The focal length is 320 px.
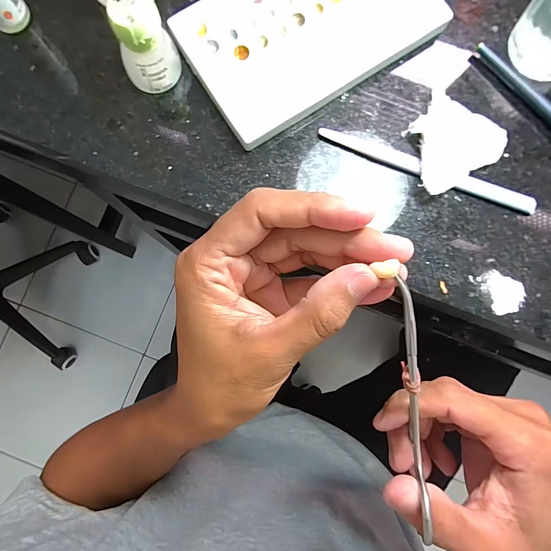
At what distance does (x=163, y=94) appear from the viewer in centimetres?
20.4

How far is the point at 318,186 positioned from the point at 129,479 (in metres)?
0.246

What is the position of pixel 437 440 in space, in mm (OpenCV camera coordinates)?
(103, 107, 207)

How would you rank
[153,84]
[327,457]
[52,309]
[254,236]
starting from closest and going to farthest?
[254,236]
[153,84]
[327,457]
[52,309]

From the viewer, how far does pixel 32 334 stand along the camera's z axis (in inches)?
32.43

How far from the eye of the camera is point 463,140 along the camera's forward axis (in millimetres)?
200

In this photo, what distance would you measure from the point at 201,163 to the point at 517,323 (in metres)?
0.218

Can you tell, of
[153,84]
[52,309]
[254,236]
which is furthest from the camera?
[52,309]

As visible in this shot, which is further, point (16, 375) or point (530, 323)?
point (16, 375)

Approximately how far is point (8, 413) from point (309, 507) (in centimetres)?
111.2

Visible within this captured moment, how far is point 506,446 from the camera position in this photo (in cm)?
15.4

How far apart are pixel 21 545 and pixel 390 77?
1.261 ft

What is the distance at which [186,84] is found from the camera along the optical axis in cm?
20.5

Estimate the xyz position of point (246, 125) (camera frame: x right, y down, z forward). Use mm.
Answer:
(-18, -90, 194)

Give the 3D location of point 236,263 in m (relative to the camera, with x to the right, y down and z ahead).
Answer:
(-0.018, -0.005, 0.139)

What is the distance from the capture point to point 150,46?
17.5 cm

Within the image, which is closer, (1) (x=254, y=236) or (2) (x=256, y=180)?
(1) (x=254, y=236)

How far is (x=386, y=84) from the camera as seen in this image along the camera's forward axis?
8.44 inches

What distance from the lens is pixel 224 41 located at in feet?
0.655

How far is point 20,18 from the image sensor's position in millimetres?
196

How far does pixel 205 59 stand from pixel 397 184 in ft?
0.466

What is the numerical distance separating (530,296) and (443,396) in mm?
95

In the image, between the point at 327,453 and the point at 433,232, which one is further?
the point at 327,453
